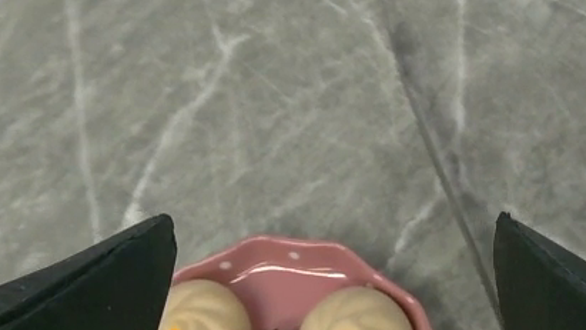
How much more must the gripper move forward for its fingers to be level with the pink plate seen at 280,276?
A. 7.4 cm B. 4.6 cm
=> A. 7.4 cm
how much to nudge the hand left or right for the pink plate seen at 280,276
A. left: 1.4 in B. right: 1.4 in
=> A. left: 1.4 in
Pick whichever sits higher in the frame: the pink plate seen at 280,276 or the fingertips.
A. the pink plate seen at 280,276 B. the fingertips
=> B. the fingertips
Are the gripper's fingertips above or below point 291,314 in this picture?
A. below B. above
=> B. above
